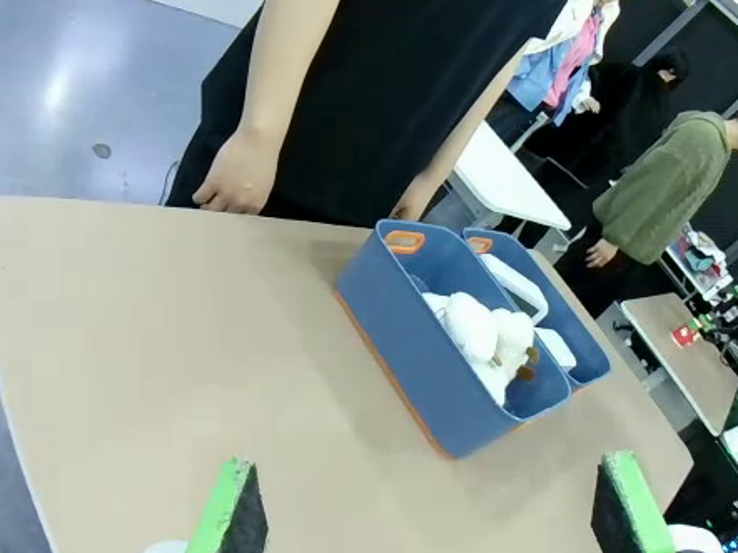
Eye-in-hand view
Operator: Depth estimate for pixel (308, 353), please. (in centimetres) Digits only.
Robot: 60
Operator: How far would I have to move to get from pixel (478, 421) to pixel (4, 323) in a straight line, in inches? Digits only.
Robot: 17
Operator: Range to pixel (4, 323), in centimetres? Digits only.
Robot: 40
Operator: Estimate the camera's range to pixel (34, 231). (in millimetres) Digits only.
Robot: 468
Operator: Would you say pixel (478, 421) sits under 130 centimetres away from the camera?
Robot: Yes.
